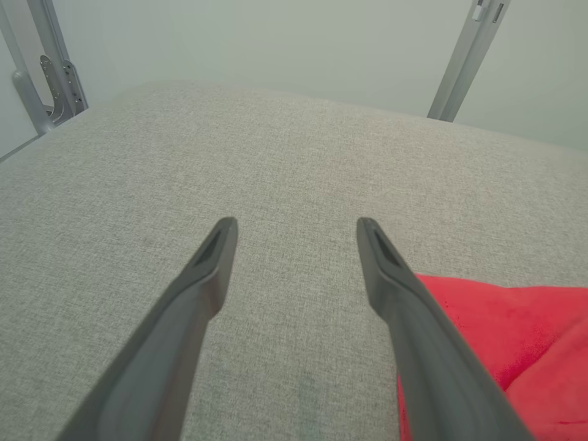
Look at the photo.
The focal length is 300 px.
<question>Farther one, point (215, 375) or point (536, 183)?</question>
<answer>point (536, 183)</answer>
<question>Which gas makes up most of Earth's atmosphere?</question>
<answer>Nitrogen makes up most of Earth's atmosphere.</answer>
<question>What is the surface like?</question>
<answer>It is a beige-grey surface with a fine, fabric-like texture.</answer>
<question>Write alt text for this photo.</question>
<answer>Two grey gripper fingers reach over a beige-grey textured surface beside a red cloth.</answer>
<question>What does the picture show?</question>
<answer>It shows a gripper's two dark fingers above a speckled beige-grey surface, with red fabric at the lower right and metal fittings against a pale panel behind.</answer>
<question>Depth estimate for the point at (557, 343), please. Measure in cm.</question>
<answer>16.7cm</answer>
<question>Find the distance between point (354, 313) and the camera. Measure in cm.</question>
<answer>18.6cm</answer>
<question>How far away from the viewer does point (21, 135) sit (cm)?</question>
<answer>67.1cm</answer>
